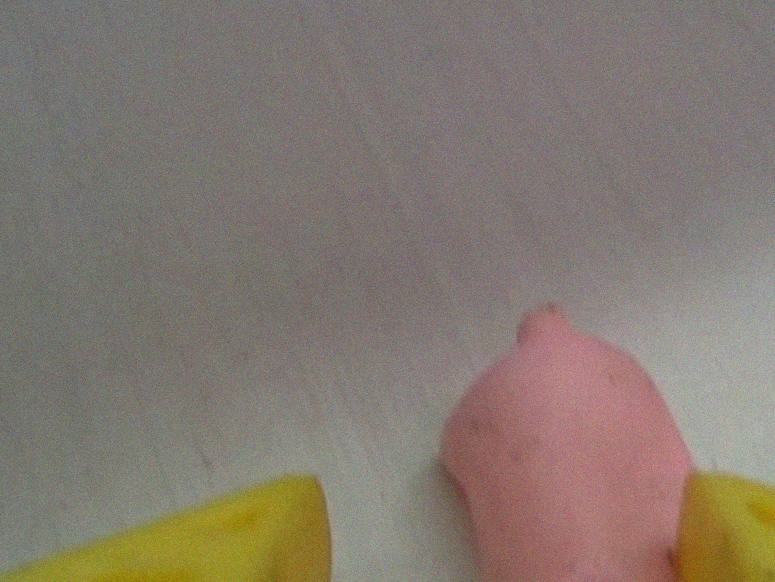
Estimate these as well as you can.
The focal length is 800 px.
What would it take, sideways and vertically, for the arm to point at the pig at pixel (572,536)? right 0.8 cm and down 0.0 cm
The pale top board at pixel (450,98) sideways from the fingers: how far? left 0.9 cm
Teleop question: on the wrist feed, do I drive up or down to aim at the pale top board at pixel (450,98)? up
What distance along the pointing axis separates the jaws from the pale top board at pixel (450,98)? 7.1 cm
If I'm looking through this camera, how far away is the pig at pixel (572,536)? 9.1 cm
